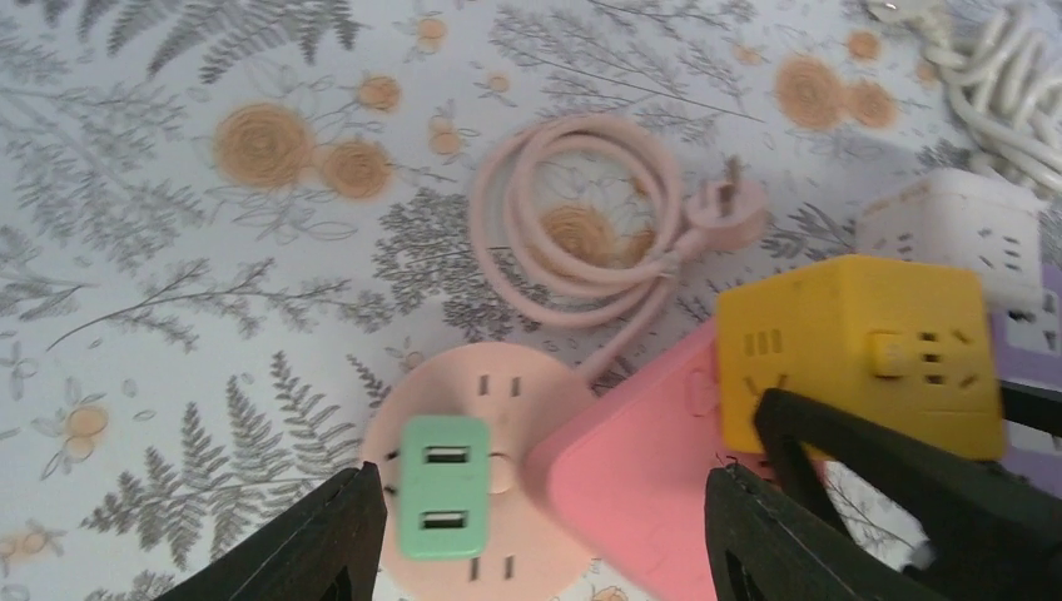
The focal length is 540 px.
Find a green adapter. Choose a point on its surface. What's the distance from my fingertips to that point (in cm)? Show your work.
Where the fingertips would meet: pixel (543, 495), depth ~ 9.5 cm
Green adapter: pixel (441, 486), depth ~ 18.0 cm
Forward = object depth - fingertip depth = 18.0 - 9.5 = 8.5 cm
Right of the fingertips ~ -3.2 cm
Down from the fingertips ~ 2.8 cm
Distance = sqrt(forward**2 + right**2 + down**2) = sqrt(8.5**2 + (-3.2)**2 + 2.8**2) = 9.5 cm
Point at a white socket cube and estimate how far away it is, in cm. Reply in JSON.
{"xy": [958, 232], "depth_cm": 23.9}
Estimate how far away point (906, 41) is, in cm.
33.1
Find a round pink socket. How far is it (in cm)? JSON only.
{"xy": [501, 413], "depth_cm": 20.5}
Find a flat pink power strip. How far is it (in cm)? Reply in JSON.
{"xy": [639, 488], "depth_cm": 18.8}
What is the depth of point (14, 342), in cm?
20.6
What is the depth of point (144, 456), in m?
0.208
